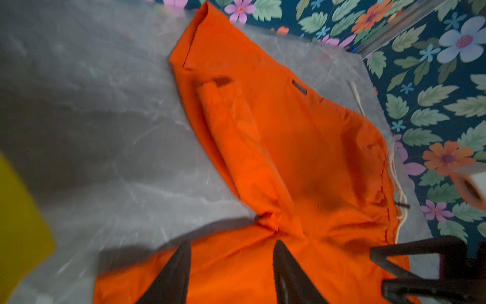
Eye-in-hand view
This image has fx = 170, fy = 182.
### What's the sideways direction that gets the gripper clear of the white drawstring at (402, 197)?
left

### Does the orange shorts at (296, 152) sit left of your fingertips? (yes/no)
no

